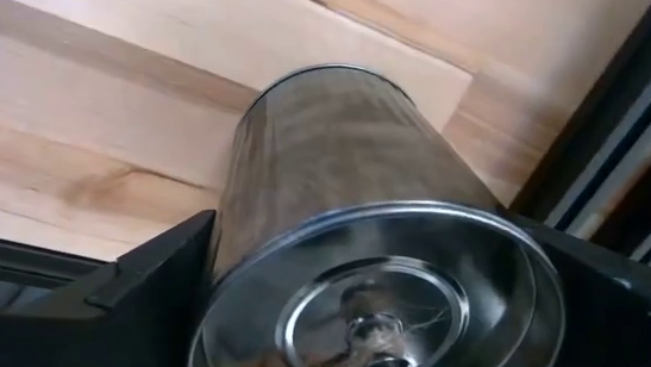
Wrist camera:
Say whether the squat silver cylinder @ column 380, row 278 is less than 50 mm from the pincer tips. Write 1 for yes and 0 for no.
1
